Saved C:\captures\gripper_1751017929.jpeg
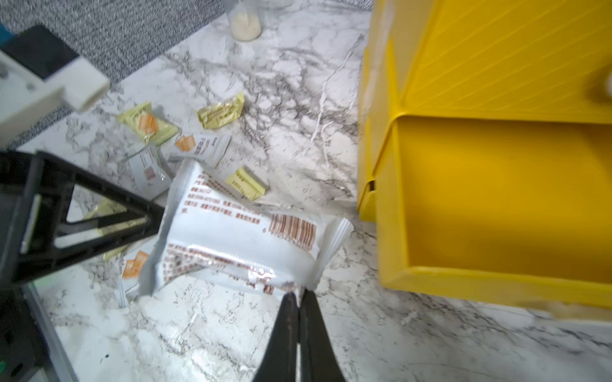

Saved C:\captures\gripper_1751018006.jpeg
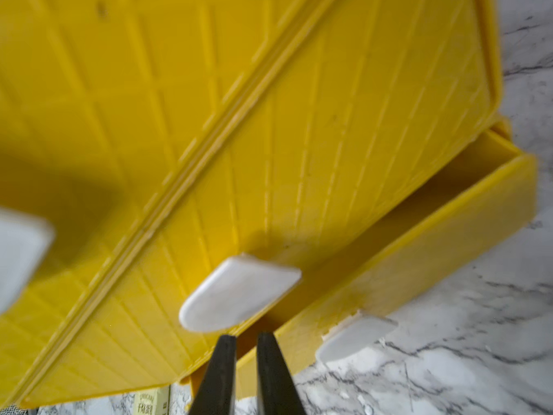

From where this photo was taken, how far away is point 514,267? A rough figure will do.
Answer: approximately 14 cm
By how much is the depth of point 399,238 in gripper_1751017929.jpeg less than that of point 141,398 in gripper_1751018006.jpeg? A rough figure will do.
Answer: 16 cm
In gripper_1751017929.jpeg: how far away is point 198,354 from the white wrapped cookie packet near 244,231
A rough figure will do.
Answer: approximately 17 cm
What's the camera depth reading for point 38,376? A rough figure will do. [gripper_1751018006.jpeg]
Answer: approximately 10 cm
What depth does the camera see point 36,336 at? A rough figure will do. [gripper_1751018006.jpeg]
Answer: approximately 8 cm
